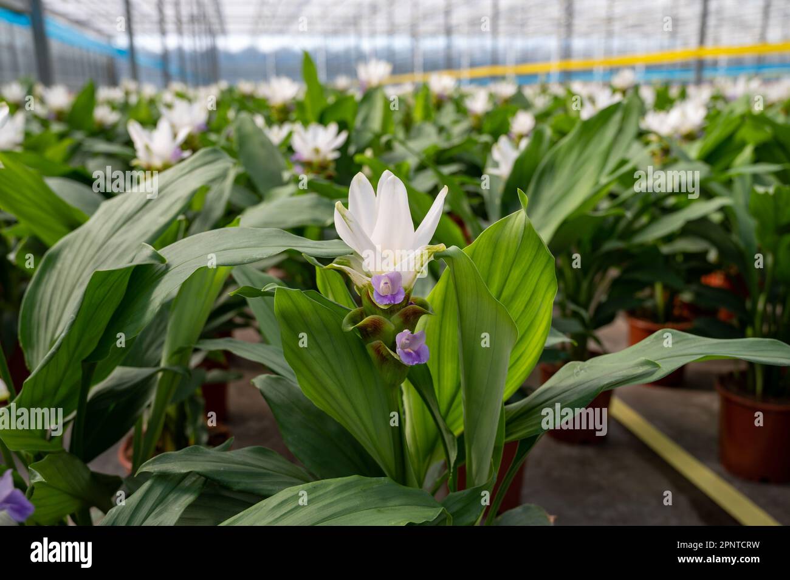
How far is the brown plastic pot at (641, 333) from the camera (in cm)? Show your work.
Endpoints: (657, 323), (657, 386)
True span ≈ 23.9 cm
Span in pixels = 386 - 323 = 63 px
Focal length ≈ 650 px
Distance = focal length · true span / span in pixels = 650 · 23.9 / 63 = 246.6 cm
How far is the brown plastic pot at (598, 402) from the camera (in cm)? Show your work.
Endpoints: (556, 363), (556, 441)
True span ≈ 24.4 cm
Span in pixels = 441 - 363 = 78 px
Distance = focal length · true span / span in pixels = 650 · 24.4 / 78 = 203.3 cm
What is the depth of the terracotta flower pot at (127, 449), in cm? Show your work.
Endpoints: (117, 457), (228, 427)
True span ≈ 28.6 cm
Span in pixels = √((228 - 117)² + (457 - 427)²) = 115 px
Distance = focal length · true span / span in pixels = 650 · 28.6 / 115 = 161.7 cm
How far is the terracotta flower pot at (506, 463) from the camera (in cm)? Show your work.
Endpoints: (505, 443), (504, 512)
True span ≈ 16.9 cm
Span in pixels = √((505 - 504)² + (512 - 443)²) = 69 px
Distance = focal length · true span / span in pixels = 650 · 16.9 / 69 = 159.2 cm
